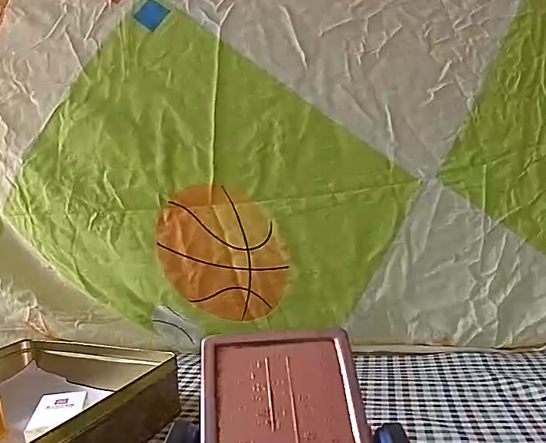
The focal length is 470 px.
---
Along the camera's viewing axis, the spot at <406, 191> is 522 mm out.
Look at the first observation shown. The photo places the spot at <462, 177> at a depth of 517 mm.
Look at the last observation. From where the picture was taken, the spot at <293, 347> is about 126 mm away.
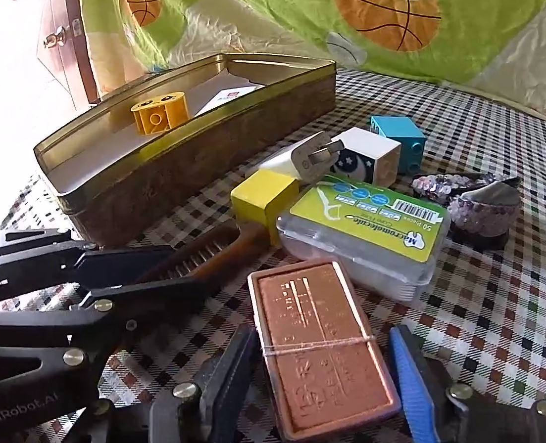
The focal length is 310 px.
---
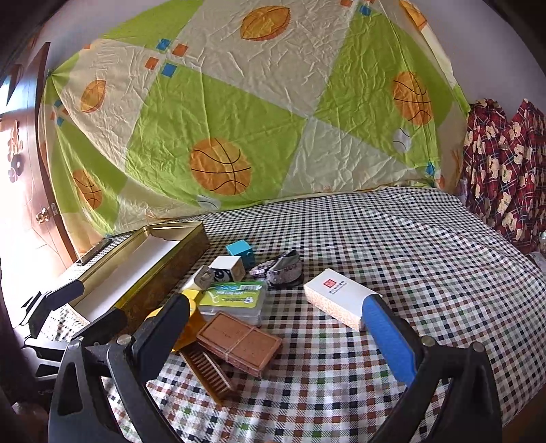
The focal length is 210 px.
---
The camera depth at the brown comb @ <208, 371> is 153 mm.
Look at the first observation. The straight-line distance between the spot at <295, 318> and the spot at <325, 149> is 196 mm.
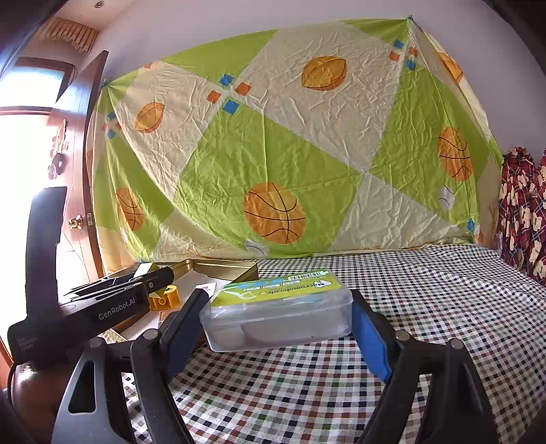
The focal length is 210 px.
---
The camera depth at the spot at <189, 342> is 83 mm.
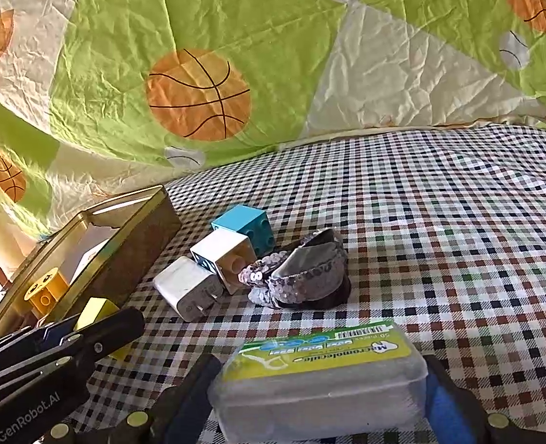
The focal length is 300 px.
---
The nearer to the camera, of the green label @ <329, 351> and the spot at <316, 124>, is the green label @ <329, 351>.
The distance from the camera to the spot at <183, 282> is 203 mm.
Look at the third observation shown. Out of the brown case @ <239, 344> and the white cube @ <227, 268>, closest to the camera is the brown case.
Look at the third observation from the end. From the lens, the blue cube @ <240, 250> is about 305 mm away.
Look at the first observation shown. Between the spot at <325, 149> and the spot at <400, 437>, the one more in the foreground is the spot at <400, 437>.
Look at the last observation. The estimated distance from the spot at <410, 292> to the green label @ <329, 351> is 86 mm.
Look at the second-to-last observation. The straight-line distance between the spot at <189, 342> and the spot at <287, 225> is 453 mm.
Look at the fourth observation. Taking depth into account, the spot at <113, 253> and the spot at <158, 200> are 345 mm apart.
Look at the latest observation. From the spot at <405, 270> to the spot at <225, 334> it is 123 mm.
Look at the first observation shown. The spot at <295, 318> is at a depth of 533 mm.
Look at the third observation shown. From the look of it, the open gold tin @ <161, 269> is 271 mm from the camera.
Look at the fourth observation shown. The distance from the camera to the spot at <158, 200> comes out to 595 mm.
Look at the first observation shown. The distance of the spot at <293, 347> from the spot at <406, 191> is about 428 mm.
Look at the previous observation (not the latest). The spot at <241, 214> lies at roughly 541 mm from the camera.
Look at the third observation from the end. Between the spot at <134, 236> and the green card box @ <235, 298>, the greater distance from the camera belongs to the spot at <134, 236>.
